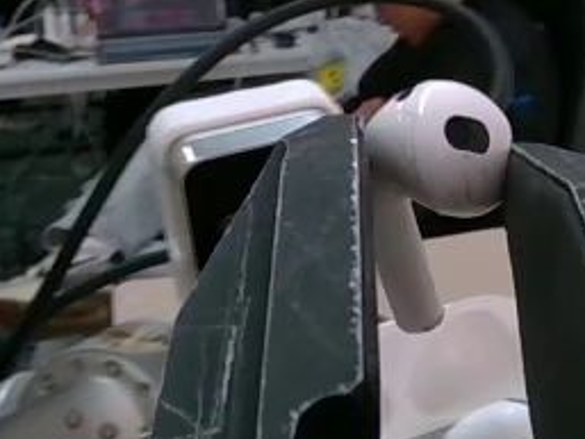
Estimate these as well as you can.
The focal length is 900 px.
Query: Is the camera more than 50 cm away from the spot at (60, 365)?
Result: no
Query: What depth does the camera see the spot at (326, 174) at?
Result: about 8.1 cm
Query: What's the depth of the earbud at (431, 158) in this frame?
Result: about 9.9 cm
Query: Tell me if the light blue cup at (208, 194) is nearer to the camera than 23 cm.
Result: not in this picture
